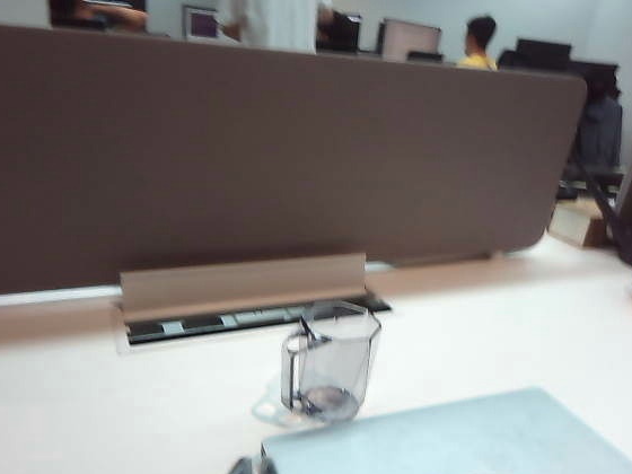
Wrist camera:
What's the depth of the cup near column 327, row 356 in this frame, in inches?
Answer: Roughly 18.9 in.
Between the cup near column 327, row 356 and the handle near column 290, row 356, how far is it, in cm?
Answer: Roughly 3.5 cm.
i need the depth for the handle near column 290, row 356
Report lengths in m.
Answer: Roughly 0.478 m.
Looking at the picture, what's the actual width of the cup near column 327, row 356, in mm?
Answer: Roughly 90 mm.
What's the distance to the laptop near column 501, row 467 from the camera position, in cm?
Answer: Roughly 45.6 cm.
